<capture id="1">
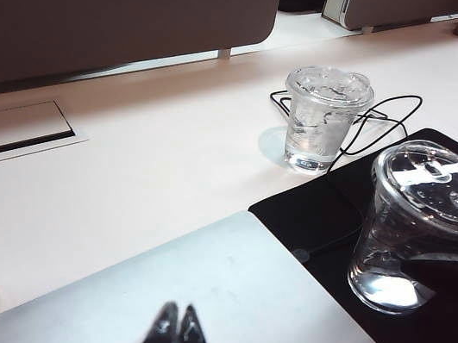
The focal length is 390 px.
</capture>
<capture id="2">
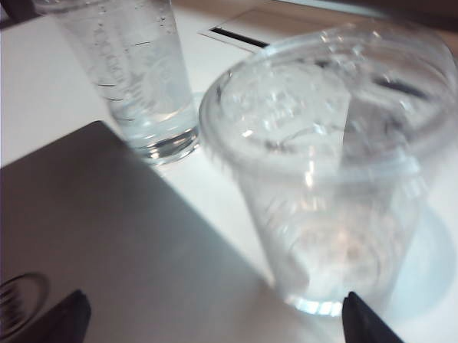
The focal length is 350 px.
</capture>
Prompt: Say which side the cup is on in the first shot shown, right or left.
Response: right

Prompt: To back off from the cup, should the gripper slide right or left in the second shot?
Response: right

